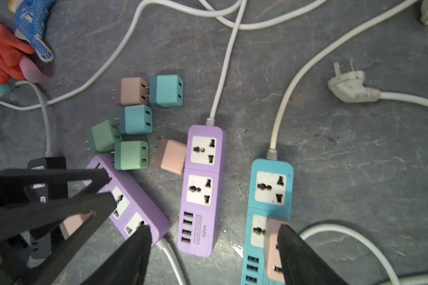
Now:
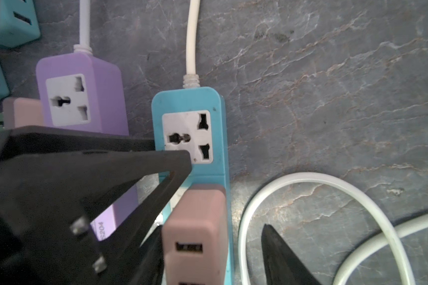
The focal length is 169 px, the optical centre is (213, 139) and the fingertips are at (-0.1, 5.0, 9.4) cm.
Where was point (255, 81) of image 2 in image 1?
[311, 160]
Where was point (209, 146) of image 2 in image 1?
[283, 195]
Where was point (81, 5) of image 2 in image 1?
[216, 96]
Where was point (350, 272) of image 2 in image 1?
out of view
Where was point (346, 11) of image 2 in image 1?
[373, 134]
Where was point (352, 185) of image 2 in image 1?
[371, 242]
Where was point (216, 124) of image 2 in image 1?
[289, 184]
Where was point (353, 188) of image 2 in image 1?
[371, 243]
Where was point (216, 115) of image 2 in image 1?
[290, 179]
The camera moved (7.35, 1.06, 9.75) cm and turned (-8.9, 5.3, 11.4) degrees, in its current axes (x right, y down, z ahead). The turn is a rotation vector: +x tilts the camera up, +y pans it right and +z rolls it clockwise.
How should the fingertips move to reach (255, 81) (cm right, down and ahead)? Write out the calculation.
Same point in image 1: (311, 160)
Lens distortion: small
With the camera's turn undone = (311, 160) rotated by (8.9, -5.3, -11.4) degrees = (291, 116)
Parallax in x = 291 - 255 = 36 px
Pixels from centre = 291 - 213 = 78 px
Depth = (focal length * move right - pixels from centre * move ahead) / parallax = (169 * 7.35 - 78 * 9.75) / 36 = (1242.15 - 760.5) / 36 = 481.65 / 36 = 13.4 cm
Right of the camera: about 3.4 cm
Down from the camera: about -4.3 cm
Offset = (right, down, depth) - fingertips = (3.4, -4.3, 13.4) - (-0.1, 5.0, 9.4) = (3.5, -9.3, 4.0) cm
Would closing now pinch that exact spot? no
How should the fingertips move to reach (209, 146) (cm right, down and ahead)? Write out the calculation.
Same point in image 1: (283, 195)
Lens distortion: small
With the camera's turn undone = (283, 195) rotated by (8.9, -5.3, -11.4) degrees = (270, 154)
Parallax in x = 270 - 209 = 61 px
Pixels from centre = 270 - 213 = 57 px
Depth = (focal length * move right - pixels from centre * move ahead) / parallax = (169 * 7.35 - 57 * 9.75) / 61 = (1242.15 - 555.75) / 61 = 686.4 / 61 = 11.3 cm
Right of the camera = (x - centre x) * depth / focal length = (209 - 213) * 11.3 / 169 = -0.3 cm
Down from the camera = (y - centre y) * depth / focal length = (146 - 139) * 11.3 / 169 = 0.5 cm
Offset = (right, down, depth) - fingertips = (-0.3, 0.5, 11.3) - (-0.1, 5.0, 9.4) = (-0.2, -4.5, 1.9) cm
Would closing now pinch that exact spot? no
